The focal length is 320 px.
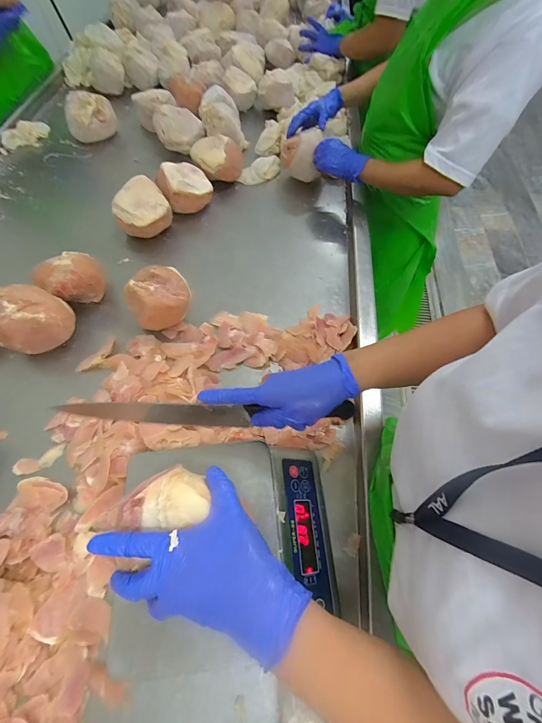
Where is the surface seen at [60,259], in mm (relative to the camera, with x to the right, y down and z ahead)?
(-403, -198, 613)

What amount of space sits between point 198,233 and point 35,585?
71.9cm

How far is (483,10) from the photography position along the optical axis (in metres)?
0.487

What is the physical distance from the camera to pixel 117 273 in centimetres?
73.6

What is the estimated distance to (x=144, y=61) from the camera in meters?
1.123

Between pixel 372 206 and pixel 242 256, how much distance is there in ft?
1.134

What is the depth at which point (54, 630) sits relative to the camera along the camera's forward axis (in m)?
0.412

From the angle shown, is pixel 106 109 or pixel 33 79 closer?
pixel 106 109

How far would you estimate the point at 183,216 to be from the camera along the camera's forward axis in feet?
2.655

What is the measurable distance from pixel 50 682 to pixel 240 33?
2032 mm

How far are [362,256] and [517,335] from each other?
0.489 meters

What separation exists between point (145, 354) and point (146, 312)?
83mm

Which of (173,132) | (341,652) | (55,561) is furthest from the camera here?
(173,132)

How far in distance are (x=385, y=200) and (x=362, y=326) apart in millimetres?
388

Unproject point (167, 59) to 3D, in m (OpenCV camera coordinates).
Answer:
(-0.385, -1.125, 1.161)

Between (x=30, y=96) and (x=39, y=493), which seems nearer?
(x=39, y=493)

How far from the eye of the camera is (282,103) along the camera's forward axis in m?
0.992

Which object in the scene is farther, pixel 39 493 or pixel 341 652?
pixel 39 493

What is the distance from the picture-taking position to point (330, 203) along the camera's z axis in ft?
2.682

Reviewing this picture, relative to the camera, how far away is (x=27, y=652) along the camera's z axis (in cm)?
40.3

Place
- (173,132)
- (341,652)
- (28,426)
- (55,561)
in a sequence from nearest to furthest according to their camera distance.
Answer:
(341,652) < (55,561) < (28,426) < (173,132)

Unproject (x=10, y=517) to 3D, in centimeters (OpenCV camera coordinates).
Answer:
(-38.1, 22.6, 48.2)

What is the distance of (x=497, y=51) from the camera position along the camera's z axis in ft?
1.570
